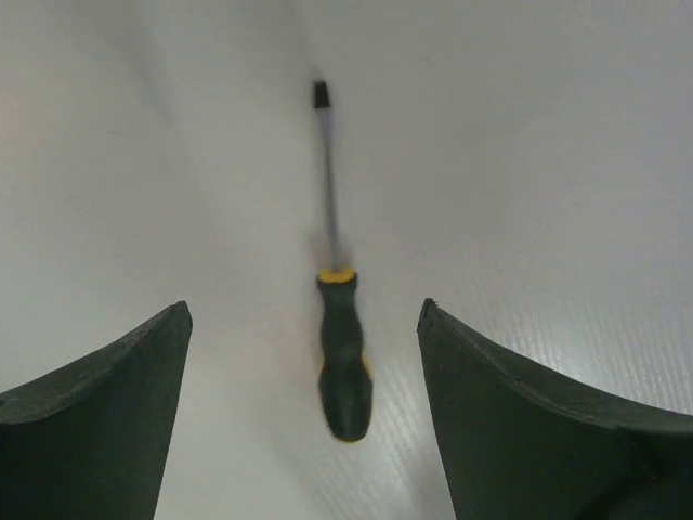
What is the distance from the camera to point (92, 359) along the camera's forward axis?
0.094m

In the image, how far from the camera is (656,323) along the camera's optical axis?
0.725 ft

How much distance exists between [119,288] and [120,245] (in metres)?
0.022

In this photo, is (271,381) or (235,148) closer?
(235,148)

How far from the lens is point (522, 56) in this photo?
17.0 cm

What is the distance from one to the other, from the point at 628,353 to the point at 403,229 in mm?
126

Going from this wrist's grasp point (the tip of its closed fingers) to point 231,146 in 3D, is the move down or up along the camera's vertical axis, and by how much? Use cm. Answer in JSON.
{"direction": "up", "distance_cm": 6.1}

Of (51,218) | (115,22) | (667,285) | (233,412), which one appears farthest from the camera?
(233,412)

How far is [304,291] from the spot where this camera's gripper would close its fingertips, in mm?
61

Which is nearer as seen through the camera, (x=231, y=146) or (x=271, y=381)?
(x=231, y=146)

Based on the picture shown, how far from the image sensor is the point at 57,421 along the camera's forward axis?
66mm

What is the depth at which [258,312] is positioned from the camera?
214mm

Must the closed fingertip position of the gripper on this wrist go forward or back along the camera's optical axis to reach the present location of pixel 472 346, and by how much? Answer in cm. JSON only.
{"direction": "back", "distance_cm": 4.1}

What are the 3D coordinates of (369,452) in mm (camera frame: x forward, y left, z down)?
(255, -12, 104)

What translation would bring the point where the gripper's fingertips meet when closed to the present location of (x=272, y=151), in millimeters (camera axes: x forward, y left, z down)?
(33, 16, -60)

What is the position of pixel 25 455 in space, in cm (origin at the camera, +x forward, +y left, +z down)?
(5.8, 4.2, 2.6)

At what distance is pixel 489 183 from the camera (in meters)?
0.190

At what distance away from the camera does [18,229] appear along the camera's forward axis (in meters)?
0.193

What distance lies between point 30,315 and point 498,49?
0.233 m

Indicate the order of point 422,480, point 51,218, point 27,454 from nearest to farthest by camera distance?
point 27,454
point 51,218
point 422,480

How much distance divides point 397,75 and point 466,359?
11.1 cm

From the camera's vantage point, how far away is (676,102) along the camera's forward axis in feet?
0.586

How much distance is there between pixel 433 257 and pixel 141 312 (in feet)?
0.447

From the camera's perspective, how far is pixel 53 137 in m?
0.176

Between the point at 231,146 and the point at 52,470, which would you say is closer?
the point at 52,470

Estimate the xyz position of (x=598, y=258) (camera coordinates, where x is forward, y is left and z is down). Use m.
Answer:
(0.206, -0.106, -0.001)

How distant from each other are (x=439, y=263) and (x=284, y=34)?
4.35 inches
